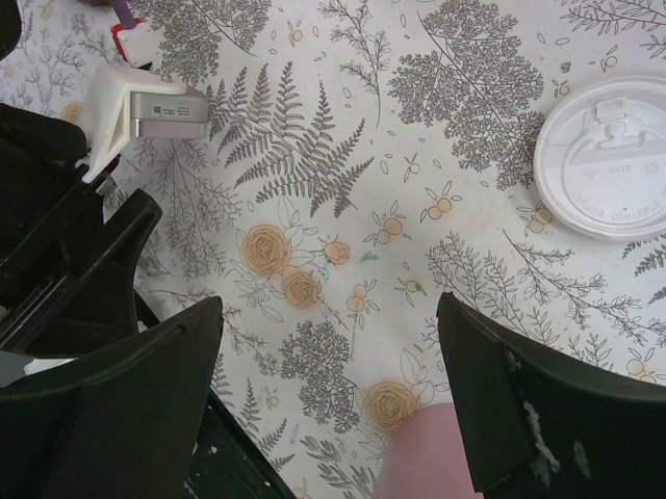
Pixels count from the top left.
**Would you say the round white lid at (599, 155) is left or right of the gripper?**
right

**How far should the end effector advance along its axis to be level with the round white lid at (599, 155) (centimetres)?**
11.4

